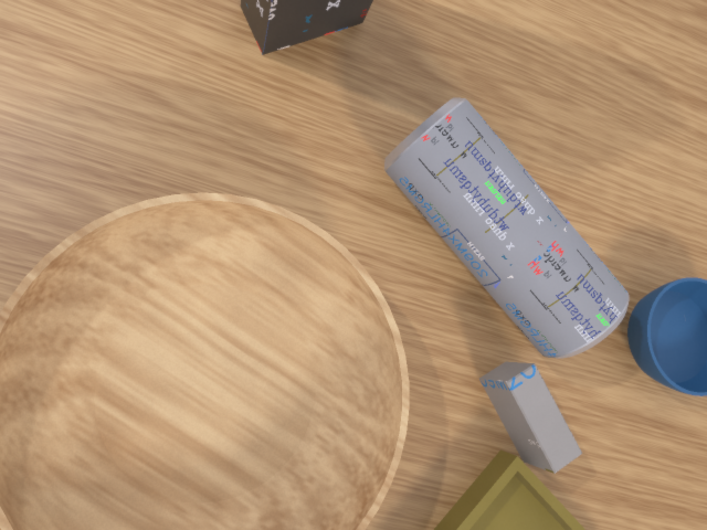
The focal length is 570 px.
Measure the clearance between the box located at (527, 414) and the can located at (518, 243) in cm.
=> 1cm
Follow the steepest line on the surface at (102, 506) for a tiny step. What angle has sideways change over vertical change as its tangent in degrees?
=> 57°
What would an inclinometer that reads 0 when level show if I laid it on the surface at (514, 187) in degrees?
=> 9°
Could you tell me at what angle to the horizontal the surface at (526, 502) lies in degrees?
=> 0°
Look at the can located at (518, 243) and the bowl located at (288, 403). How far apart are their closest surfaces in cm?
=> 5cm
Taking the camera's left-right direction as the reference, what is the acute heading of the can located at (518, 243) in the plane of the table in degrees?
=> 48°
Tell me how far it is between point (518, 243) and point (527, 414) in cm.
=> 8cm
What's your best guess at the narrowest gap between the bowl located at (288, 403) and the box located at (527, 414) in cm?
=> 5cm
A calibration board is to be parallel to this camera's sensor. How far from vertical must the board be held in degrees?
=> 74°
